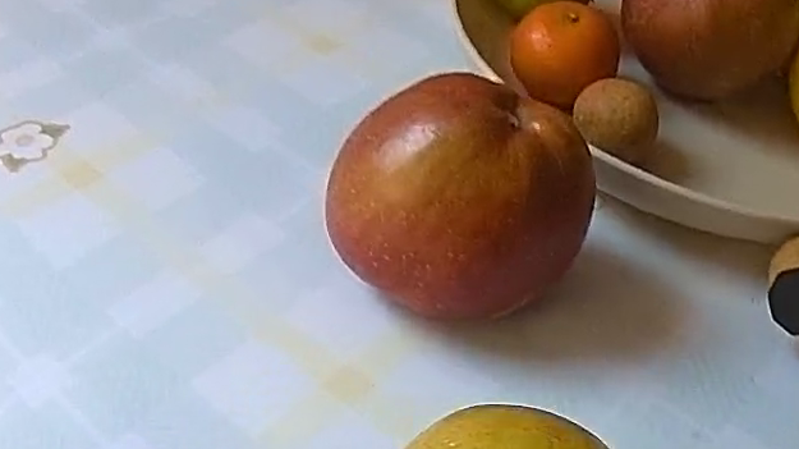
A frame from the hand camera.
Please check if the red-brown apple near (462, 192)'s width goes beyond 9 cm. no
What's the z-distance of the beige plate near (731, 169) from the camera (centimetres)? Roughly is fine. 33
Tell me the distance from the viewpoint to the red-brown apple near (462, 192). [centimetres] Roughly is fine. 22
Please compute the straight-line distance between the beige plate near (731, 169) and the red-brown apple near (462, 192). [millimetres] 139
